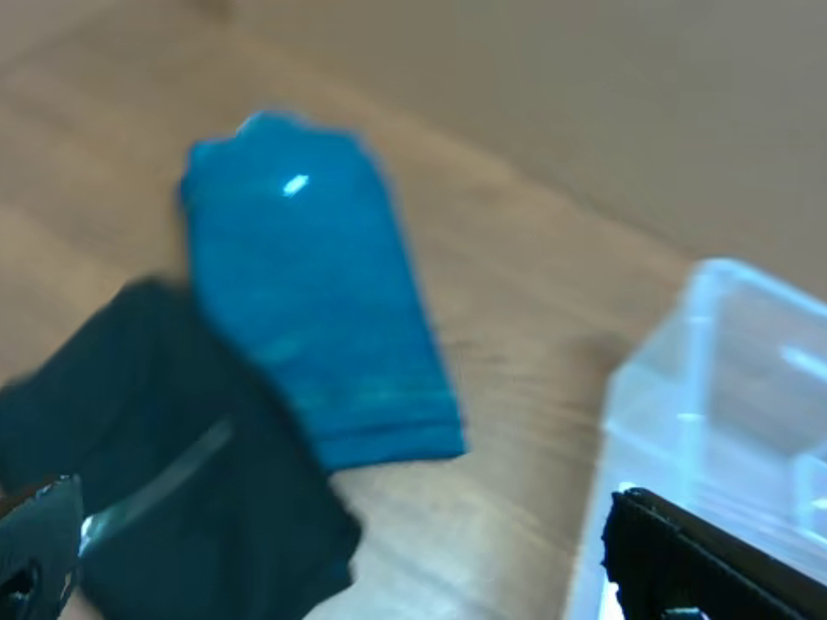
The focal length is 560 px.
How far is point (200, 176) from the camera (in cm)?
45.6
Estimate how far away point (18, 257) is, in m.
0.445
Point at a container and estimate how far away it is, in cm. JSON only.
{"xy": [750, 419], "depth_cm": 46.5}
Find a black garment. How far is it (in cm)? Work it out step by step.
Location: (233, 551)
Opposite edges: (84, 556), (281, 401)
Apparent size = sqrt((281 - 84)**2 + (556 - 401)**2) = 251 px
Physical size ~ 13.6 cm
Depth = focal length * physical size / apparent size = 560 * 13.6 / 251 = 30.3 cm
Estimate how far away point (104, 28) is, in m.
0.627
